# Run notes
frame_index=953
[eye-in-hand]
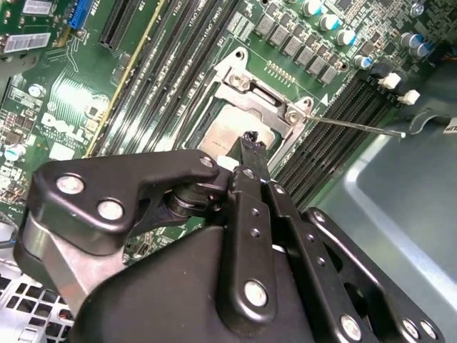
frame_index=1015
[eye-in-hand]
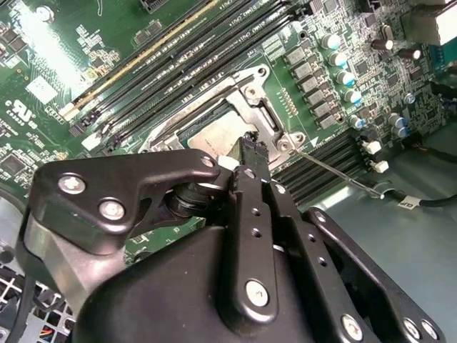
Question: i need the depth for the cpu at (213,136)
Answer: 18.7cm

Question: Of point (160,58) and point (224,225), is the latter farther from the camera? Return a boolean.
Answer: false

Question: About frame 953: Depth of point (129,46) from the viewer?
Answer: 16.3cm

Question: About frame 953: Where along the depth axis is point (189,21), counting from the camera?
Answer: 16.0cm

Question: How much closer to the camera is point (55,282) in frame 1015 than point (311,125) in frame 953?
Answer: 13.3cm

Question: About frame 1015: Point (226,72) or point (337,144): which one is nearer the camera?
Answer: point (226,72)

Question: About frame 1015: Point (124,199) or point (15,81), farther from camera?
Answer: point (15,81)

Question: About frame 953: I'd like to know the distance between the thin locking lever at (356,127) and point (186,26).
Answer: 12.9cm

